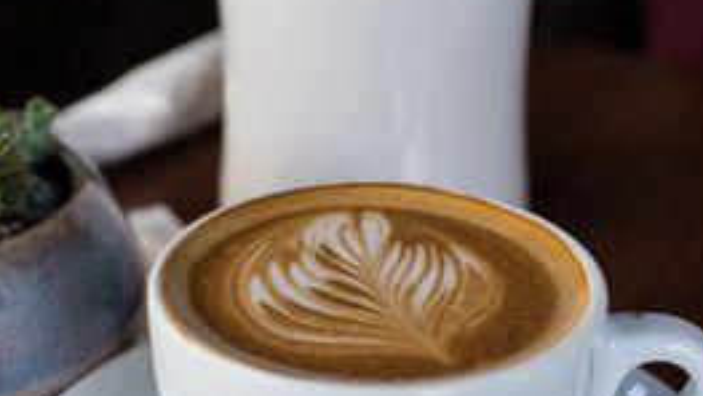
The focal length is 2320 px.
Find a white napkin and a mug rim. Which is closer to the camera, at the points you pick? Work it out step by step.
White napkin: pixel (148, 103), depth ≈ 71.6 cm
Mug rim: pixel (364, 383), depth ≈ 46.4 cm
Compare the depths: 46.4 < 71.6
Answer: mug rim
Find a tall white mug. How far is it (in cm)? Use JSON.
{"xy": [375, 20], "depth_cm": 59.6}
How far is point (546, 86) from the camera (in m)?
0.79
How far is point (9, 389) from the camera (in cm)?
54.0
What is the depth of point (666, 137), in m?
0.75
